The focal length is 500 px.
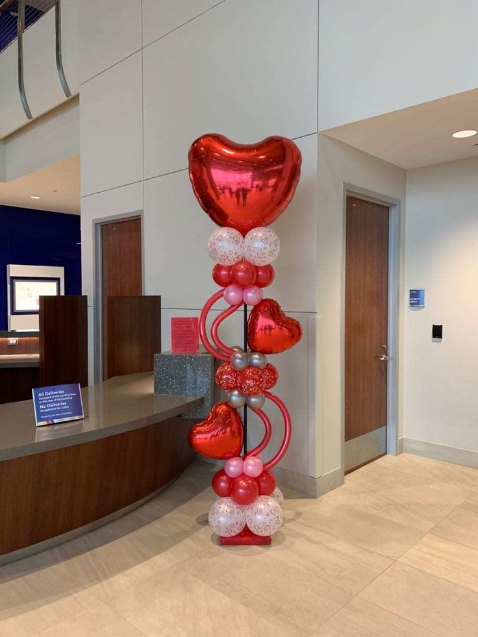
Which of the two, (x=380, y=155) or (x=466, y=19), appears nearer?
(x=466, y=19)

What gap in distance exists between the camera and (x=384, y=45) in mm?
2967

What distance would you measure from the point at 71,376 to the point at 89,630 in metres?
3.21

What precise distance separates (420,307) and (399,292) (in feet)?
0.69

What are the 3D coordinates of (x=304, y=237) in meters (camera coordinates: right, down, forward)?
(0.44, -0.54, 3.36)

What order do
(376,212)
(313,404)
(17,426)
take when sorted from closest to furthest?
(17,426)
(313,404)
(376,212)

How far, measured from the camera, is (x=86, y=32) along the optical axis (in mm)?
5188

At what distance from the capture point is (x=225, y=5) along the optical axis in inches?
148

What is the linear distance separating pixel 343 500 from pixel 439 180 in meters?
2.56

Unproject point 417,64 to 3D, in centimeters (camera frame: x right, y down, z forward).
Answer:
(100, -143, 283)

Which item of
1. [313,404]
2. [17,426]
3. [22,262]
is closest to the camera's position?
[17,426]

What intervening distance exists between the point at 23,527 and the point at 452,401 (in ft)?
10.4

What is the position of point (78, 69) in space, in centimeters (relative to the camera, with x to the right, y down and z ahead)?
(-176, -273, 551)

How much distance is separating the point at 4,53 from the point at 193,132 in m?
4.59

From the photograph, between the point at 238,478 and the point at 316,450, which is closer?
the point at 238,478

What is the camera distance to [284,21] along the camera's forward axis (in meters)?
3.41

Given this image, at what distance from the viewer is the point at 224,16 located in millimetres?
3758

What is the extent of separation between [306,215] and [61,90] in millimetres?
4048

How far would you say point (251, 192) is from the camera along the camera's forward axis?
8.87ft

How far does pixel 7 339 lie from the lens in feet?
17.3

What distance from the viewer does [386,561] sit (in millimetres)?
2594

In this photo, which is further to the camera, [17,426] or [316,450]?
[316,450]

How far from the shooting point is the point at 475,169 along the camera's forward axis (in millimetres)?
3807
